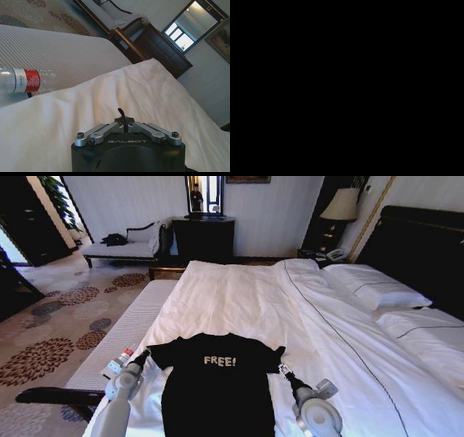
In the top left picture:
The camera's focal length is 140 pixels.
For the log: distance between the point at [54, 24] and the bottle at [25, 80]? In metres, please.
It's about 1.813 m.
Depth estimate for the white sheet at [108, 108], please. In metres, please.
Maybe 0.297 m.
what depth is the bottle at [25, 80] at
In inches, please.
13.6 in, roughly.
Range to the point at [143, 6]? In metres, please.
About 3.074 m.
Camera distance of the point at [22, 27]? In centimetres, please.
Roughly 59.5 cm.
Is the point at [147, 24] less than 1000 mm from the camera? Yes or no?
no
